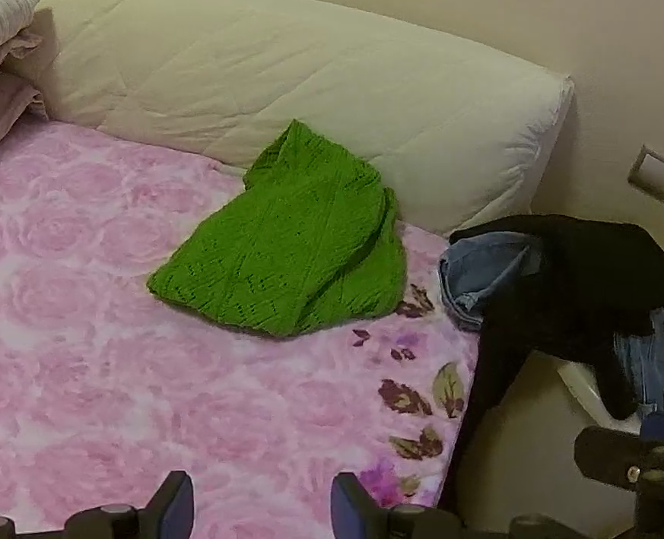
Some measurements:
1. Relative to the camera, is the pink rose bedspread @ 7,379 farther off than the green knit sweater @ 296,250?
no
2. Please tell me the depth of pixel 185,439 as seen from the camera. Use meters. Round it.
0.56 meters
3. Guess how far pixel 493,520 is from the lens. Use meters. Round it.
0.99 meters
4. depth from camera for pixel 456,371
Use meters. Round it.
0.70 meters
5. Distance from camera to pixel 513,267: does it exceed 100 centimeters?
no
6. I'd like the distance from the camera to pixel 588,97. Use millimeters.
921 millimeters
